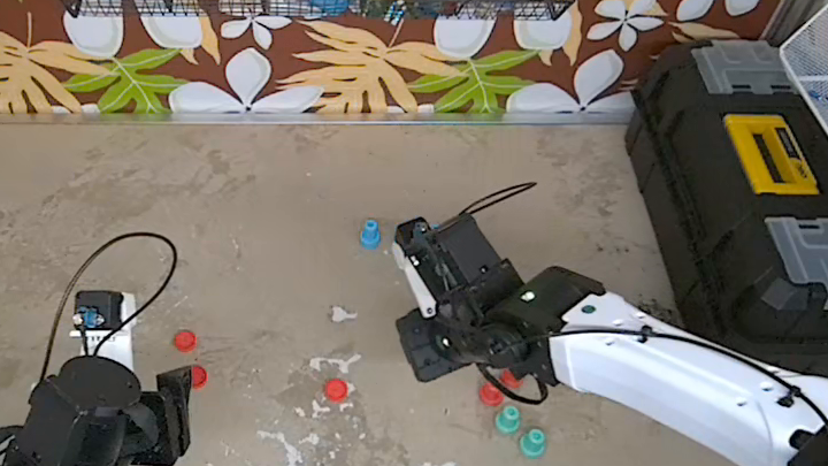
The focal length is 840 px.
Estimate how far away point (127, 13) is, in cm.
112.1
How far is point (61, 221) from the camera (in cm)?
112.1
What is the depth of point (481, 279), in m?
0.688
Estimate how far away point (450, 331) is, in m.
0.744
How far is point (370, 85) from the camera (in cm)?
123.6
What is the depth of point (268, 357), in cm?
99.7
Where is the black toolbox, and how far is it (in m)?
(756, 218), 0.897 m
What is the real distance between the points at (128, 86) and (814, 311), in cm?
90.2
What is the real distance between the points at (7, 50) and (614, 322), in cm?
90.8
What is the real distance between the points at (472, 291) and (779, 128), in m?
0.540
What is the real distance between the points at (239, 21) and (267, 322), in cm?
41.3
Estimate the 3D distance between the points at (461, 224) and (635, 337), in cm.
17.1
